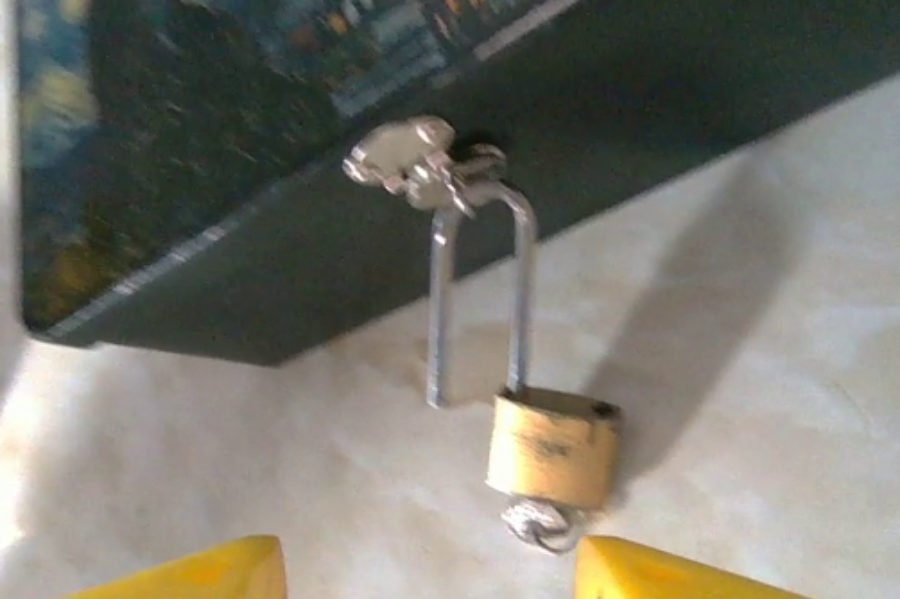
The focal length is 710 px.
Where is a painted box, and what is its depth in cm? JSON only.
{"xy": [300, 11], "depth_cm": 14.7}
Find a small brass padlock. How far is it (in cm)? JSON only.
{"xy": [554, 445], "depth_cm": 16.9}
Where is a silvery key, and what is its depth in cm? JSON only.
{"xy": [540, 524], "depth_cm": 18.4}
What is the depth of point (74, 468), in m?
0.305
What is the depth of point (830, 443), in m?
0.155
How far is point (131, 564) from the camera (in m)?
0.274
